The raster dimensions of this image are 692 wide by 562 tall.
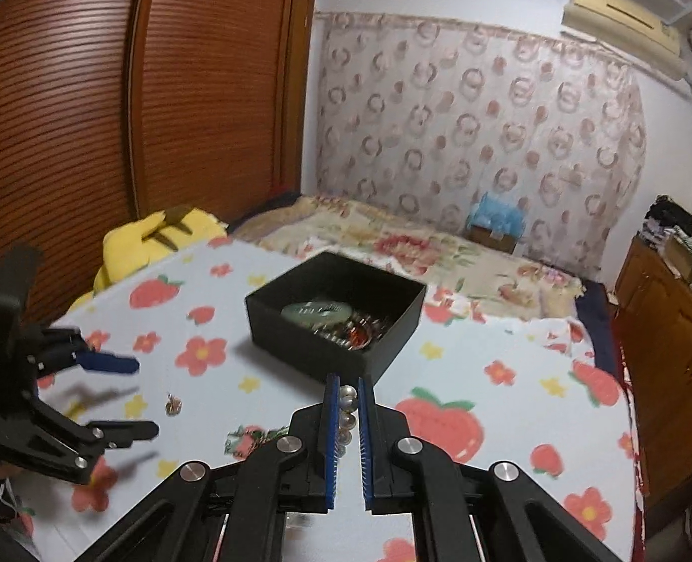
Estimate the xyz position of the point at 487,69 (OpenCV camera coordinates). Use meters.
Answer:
(0.883, -1.371, 1.478)

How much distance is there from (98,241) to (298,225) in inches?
29.82

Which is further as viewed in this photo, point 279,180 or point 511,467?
point 279,180

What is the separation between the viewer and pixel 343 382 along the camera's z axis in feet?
0.79

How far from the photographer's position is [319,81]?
2.01m

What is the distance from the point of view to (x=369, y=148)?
2.10 meters

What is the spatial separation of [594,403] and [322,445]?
32.5 cm

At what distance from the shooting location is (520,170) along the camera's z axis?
1681 millimetres

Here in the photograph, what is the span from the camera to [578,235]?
1.57m

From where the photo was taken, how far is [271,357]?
0.932 ft

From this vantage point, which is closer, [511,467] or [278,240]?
[511,467]

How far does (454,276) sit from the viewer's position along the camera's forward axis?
3.515 ft

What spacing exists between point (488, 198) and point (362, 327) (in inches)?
75.43

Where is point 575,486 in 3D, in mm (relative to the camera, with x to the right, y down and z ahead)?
(191, 164, 159)

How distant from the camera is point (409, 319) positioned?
0.929ft

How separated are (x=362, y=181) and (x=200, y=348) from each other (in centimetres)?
212.5

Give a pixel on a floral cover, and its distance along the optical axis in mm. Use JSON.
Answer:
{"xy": [401, 241], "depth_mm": 1288}
